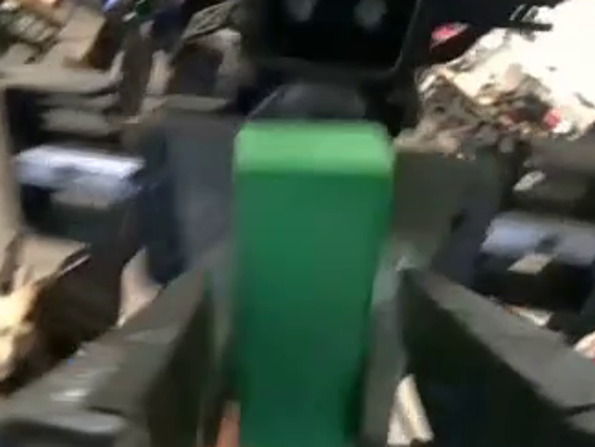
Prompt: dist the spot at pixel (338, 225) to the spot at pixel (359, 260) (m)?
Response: 0.007 m

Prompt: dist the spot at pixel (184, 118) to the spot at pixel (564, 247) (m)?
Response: 0.126 m

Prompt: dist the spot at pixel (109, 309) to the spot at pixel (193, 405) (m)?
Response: 0.539 m

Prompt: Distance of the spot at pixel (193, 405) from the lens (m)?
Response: 0.074 m

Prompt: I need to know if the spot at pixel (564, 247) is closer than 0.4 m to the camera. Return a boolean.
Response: true

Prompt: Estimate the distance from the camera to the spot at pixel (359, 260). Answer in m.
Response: 0.097 m

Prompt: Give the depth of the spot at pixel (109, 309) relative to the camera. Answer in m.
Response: 0.581 m

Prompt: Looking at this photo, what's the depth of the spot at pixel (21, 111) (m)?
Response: 0.173 m

